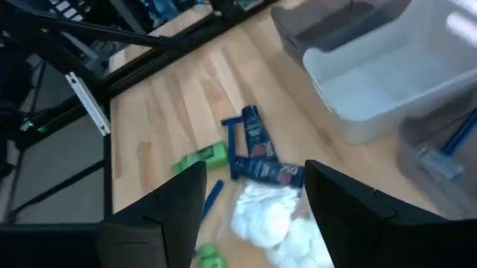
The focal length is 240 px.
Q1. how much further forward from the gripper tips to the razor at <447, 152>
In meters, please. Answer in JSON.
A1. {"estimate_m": 0.164}

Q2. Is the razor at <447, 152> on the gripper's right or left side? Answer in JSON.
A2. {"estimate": "right"}

